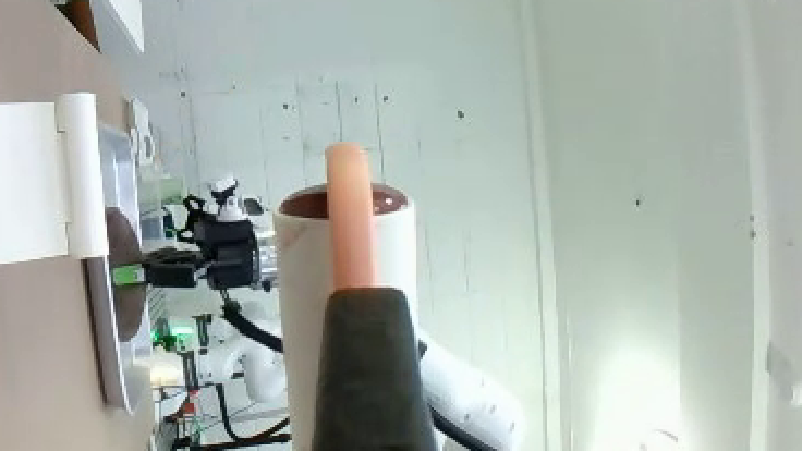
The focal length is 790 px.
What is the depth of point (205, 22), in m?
3.887
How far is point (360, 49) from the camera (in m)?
3.916
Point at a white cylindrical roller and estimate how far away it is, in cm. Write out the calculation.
Position in the image: (77, 107)
Edges: (75, 94), (89, 259)
Size in the image = √((89 - 75)² + (259 - 94)²) = 166 px
Real size ≈ 10.7 cm
Depth = focal length · real size / size in the image = 790 · 10.7 / 166 = 50.9 cm
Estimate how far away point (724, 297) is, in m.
2.500
